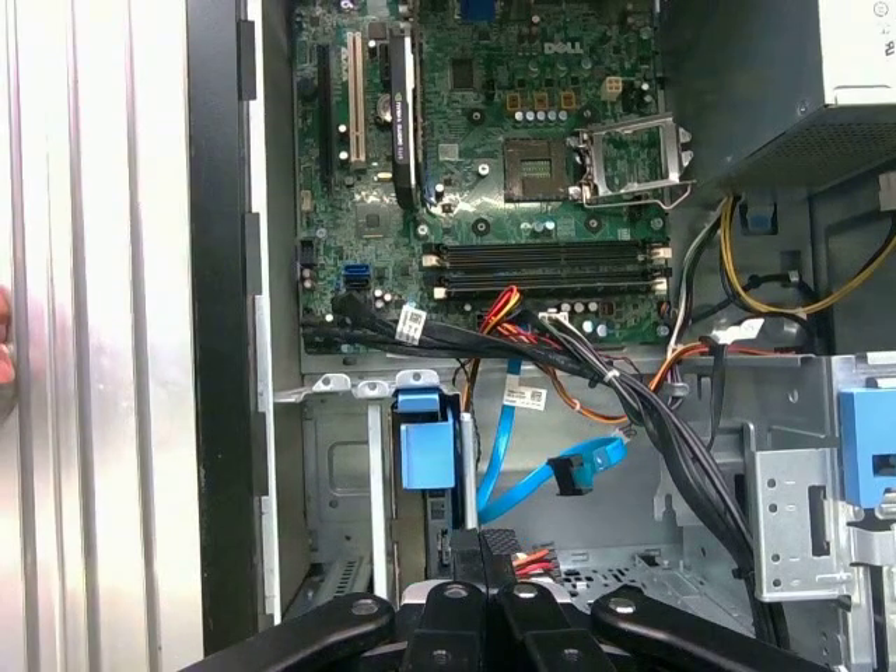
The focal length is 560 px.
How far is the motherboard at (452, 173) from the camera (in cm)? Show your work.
True size ≈ 24.5 cm
Edge pixels: (298, 173), (679, 173)
Size in pixels = 679 − 298 = 381 px
Distance from the camera = focal length × true size / size in pixels = 560 × 24.5 / 381 = 36.0 cm
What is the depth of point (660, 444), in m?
0.288
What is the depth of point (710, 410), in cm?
29.5
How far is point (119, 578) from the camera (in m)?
0.373
